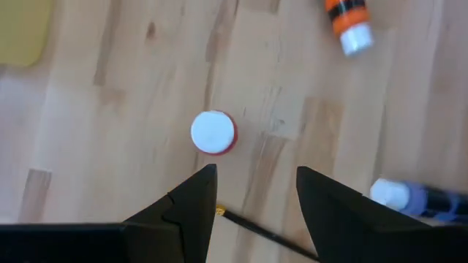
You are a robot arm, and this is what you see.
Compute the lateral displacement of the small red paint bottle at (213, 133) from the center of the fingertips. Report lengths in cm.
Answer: left by 2.4 centimeters
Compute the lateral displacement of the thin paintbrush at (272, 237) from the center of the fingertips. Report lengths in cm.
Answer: right by 2.7 centimeters
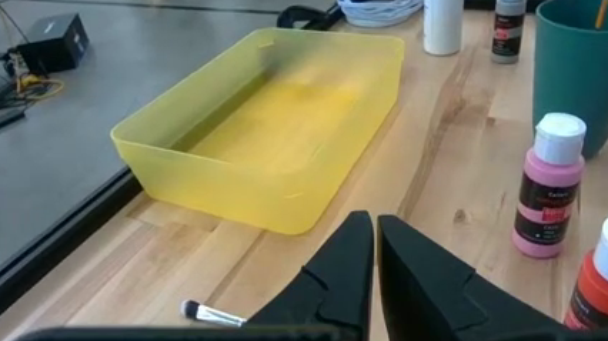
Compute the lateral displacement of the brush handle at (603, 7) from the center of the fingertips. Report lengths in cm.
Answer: right by 20.9 centimeters
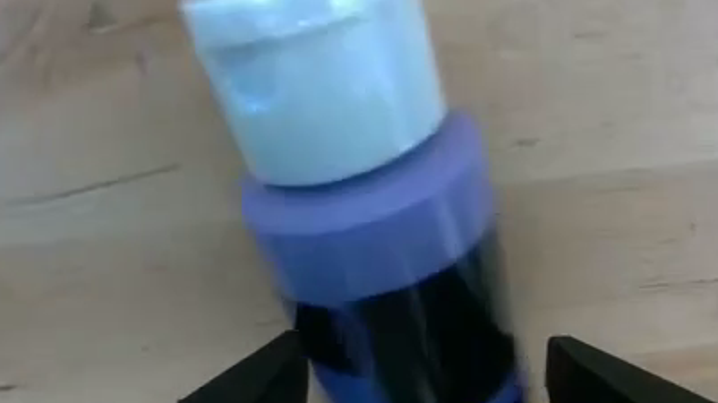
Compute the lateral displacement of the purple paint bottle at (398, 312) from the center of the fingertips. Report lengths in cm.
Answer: left by 0.7 centimeters
